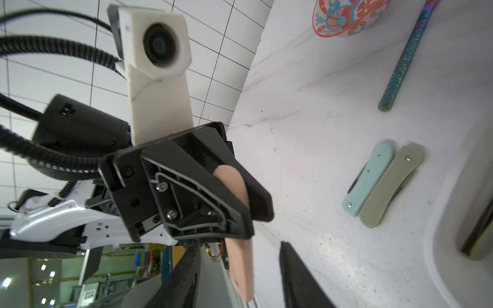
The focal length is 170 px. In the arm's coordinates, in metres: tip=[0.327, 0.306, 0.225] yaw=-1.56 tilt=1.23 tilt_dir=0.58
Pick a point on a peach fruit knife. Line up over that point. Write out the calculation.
Peach fruit knife: pixel (239, 263)
Where the gripper would land: (245, 252)
Error right in the picture ≈ -0.013 m
Error up in the picture ≈ -0.007 m
Picture right, in the arm's axes = (cos(yaw), sin(yaw)) = (cos(-1.56), sin(-1.56)) = (0.011, -1.000)
Picture up, in the arm's axes = (-sin(yaw), cos(yaw)) = (1.000, 0.011)
Move = error right × picture right + error up × picture up = -0.013 × (0.011, -1.000) + (-0.007) × (1.000, 0.011) = (-0.007, 0.013) m
Goal = tip + move = (0.327, 0.306) + (-0.007, 0.013) = (0.320, 0.319) m
Length of the move = √((-0.007)² + 0.013²) = 0.015 m
Lined up already (within 0.02 m)? 0.015 < 0.02, so yes
